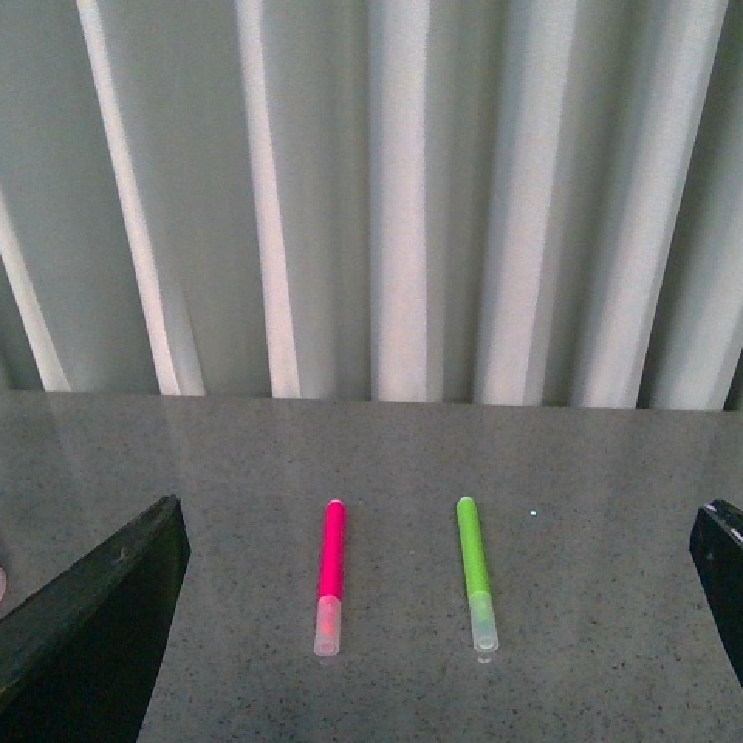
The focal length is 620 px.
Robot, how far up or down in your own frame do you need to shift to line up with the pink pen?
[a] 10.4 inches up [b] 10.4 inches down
b
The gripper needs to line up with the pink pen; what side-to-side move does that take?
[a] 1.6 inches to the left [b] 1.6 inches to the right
a
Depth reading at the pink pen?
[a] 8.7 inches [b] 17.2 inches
b
